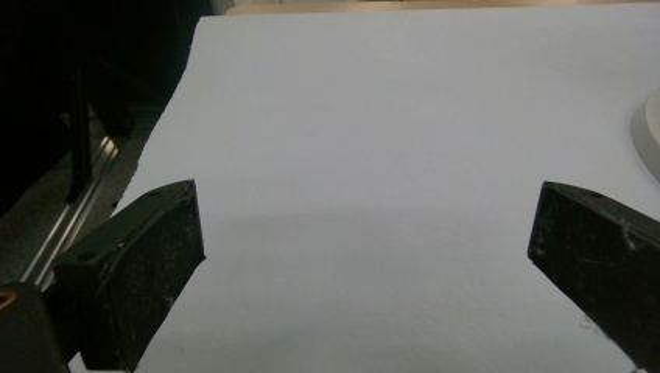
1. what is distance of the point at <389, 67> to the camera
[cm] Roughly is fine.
27
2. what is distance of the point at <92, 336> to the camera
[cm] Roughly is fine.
6
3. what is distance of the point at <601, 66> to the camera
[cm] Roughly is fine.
27
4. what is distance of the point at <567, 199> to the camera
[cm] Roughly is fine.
8
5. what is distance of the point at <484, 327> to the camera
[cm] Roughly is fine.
13
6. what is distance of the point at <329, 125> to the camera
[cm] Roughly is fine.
21
